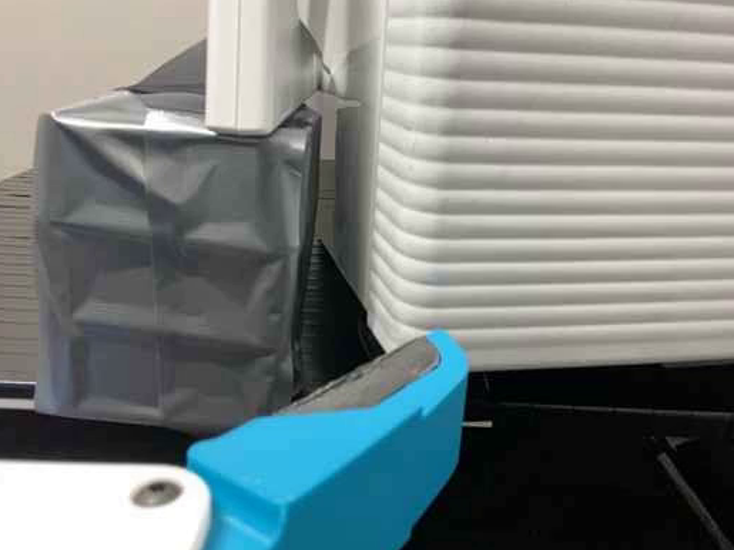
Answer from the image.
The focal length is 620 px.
### what is distance between the spot at pixel (x=197, y=10) and the spot at pixel (x=622, y=144)
(in millimetres) Leave out the unit.
614

### Which of the spot at pixel (x=433, y=49) and the spot at pixel (x=49, y=16) is at the greater distance from the camera?
spot at pixel (x=49, y=16)

### Is the spot at pixel (x=183, y=39) farther from the camera than the spot at pixel (x=724, y=235)? (Y/N)
Y

